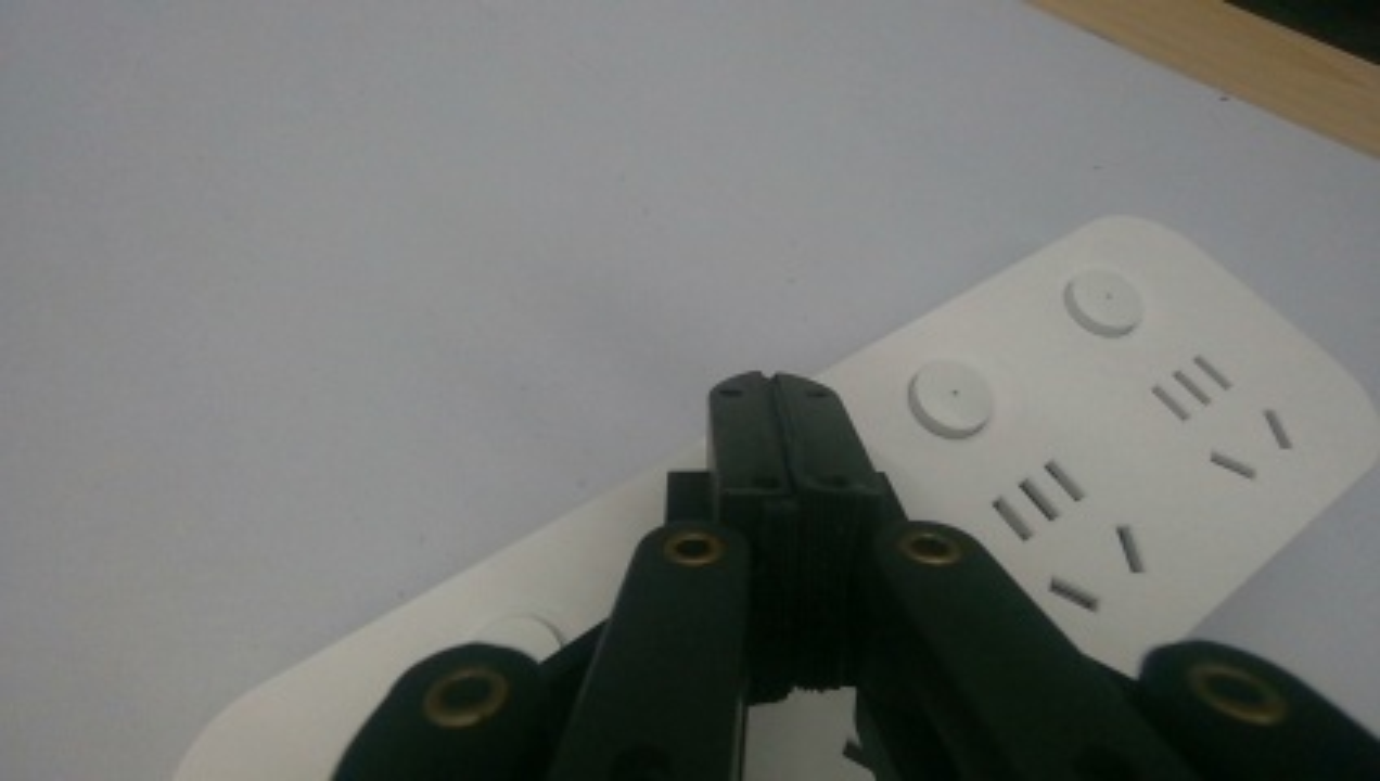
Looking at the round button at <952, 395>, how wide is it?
1.5 cm
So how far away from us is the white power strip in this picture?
12.5 cm
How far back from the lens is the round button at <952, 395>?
12.2 cm
